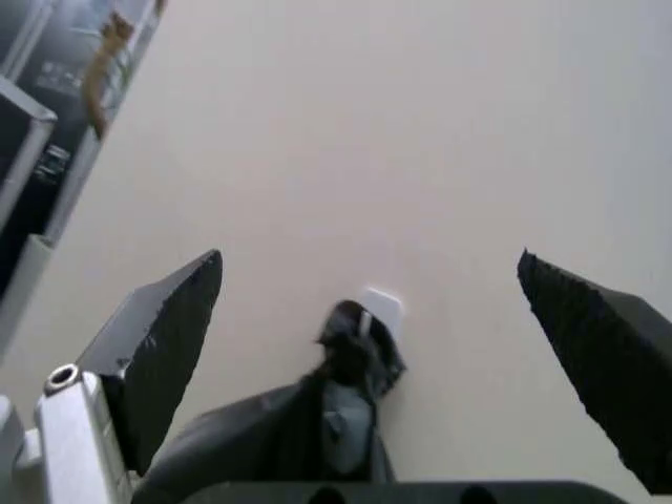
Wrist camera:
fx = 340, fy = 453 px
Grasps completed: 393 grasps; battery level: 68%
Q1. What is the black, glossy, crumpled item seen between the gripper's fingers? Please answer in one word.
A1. Bag

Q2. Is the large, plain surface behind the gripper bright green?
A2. No, it is off-white.

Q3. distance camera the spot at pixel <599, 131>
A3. Roughly 33.9 centimeters.

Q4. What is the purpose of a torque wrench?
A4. A torque wrench is used to tighten a fastener to a specified torque.

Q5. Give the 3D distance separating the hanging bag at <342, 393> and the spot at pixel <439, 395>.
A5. Roughly 9.5 centimeters.

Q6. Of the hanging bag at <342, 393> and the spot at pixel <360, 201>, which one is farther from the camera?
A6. The spot at pixel <360, 201>.

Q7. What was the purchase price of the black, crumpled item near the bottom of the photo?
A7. The price of that item cannot be determined from the photo.

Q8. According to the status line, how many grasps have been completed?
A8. 393 grasps

